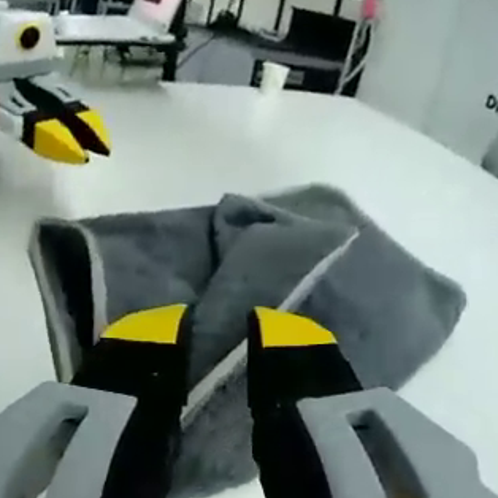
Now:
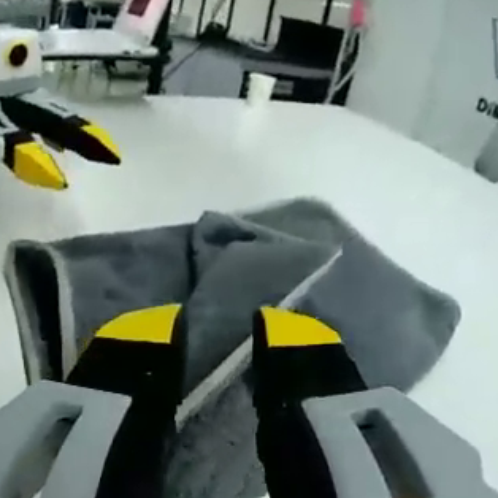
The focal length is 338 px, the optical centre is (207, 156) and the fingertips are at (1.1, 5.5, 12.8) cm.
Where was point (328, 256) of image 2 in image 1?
[344, 237]
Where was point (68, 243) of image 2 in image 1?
[93, 221]
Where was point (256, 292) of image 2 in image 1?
[277, 271]
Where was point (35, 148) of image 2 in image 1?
[56, 125]
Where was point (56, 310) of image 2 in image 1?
[88, 284]
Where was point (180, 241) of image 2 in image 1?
[201, 223]
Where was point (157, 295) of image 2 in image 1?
[182, 273]
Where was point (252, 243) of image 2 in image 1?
[272, 225]
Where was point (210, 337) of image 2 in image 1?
[236, 311]
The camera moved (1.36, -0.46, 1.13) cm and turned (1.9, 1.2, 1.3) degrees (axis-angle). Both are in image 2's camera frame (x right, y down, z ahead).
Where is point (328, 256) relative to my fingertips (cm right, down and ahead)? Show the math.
Match in image 1: (344, 237)
Lens distortion: too large to triangulate
Estimated depth ≈ 23.9 cm
Right of the camera ≈ 9.3 cm
Down from the camera ≈ 7.6 cm
Offset = (right, down, depth) − fingertips = (9.3, 7.6, 23.9) − (1.1, 5.5, 12.8) = (8.2, 2.1, 11.1) cm
Between the fingers? no
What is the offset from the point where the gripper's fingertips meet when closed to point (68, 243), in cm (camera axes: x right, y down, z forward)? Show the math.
Match in image 1: (93, 221)
Lens distortion: too large to triangulate
Estimated depth ≈ 26.9 cm
Right of the camera ≈ -12.0 cm
Down from the camera ≈ 7.6 cm
Offset = (right, down, depth) − fingertips = (-12.0, 7.6, 26.9) − (1.1, 5.5, 12.8) = (-13.1, 2.1, 14.1) cm
Between the fingers? no
